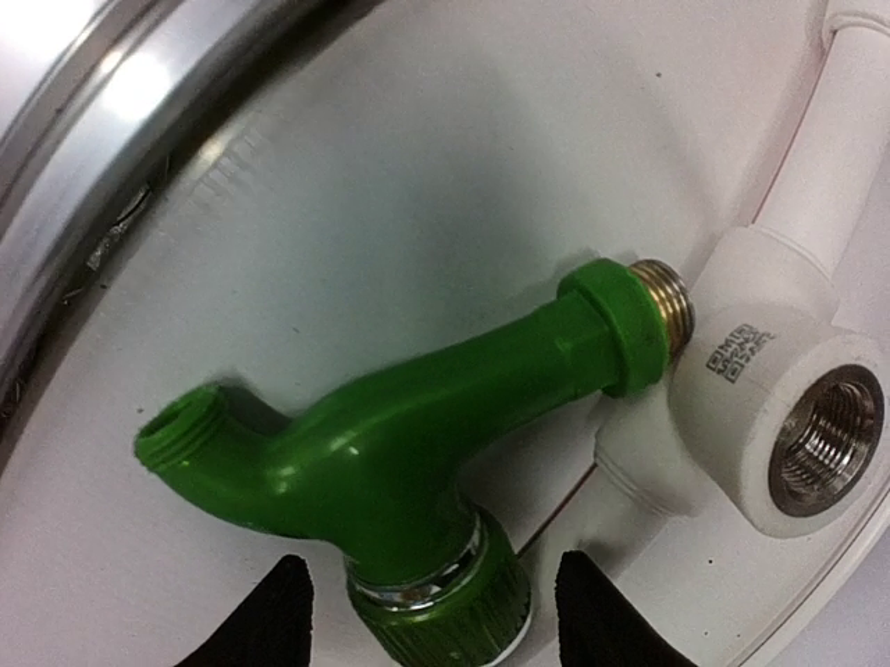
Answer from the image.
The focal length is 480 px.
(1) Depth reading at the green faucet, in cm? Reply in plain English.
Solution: The depth at the green faucet is 7.4 cm.
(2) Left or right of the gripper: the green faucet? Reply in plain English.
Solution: Relative to the gripper, the green faucet is on the left.
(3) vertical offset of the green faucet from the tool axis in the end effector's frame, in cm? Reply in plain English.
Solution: In the gripper's frame, the green faucet sits relative to its pointing line, up or down, at 3.4 cm up.
